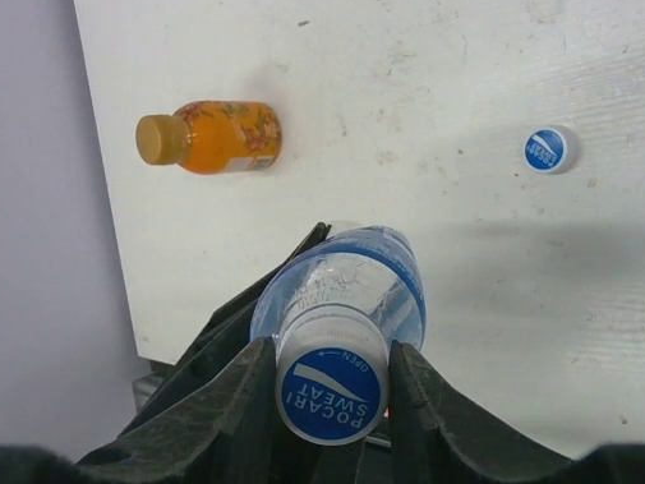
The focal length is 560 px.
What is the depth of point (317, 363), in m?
0.129
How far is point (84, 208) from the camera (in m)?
0.751
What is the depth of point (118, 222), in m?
0.745
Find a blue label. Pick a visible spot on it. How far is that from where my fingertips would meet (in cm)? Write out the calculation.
Where the fingertips would meet: at (330, 346), depth ≈ 14.9 cm
Blue label: at (328, 382), depth ≈ 13.0 cm
Ahead = object depth - fingertip depth = 13.0 - 14.9 = -1.9 cm
Right of the fingertips ≈ 0.0 cm
Down from the fingertips ≈ 0.6 cm
Straight-line distance = √(ahead² + right² + down²) = √((-1.9)² + 0.0² + 0.6²) = 2.0 cm
